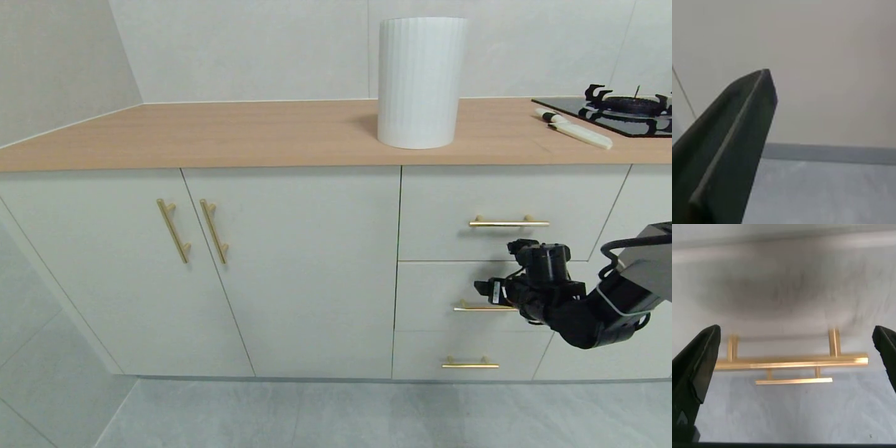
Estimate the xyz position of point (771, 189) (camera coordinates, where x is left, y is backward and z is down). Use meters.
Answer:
(0.022, -1.001, 0.167)

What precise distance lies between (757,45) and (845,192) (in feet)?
1.26

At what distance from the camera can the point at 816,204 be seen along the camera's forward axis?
3.097 feet

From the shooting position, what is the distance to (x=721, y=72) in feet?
2.67

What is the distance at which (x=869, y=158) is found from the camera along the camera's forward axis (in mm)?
971

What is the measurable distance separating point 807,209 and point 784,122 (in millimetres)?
204

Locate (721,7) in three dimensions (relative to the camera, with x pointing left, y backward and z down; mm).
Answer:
(89, -713, -159)

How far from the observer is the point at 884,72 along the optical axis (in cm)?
72.2

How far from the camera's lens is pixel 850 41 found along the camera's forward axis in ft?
2.28

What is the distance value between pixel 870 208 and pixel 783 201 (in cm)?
18.7

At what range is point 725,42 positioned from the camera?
30.00 inches

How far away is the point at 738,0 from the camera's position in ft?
2.29

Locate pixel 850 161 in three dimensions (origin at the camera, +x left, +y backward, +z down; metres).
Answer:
(-0.150, -0.992, 0.110)

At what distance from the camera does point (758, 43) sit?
0.75 m

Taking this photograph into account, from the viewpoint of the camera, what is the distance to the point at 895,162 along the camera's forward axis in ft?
3.15
